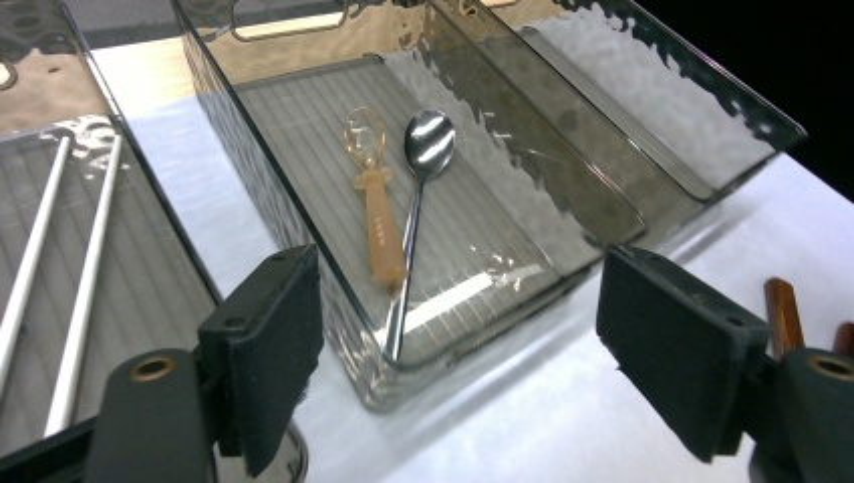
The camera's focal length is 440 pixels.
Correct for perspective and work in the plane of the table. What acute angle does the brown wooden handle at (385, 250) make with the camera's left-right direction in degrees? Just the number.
80
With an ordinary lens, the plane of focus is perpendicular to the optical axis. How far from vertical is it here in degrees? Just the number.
54
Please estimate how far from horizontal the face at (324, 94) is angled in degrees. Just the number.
0
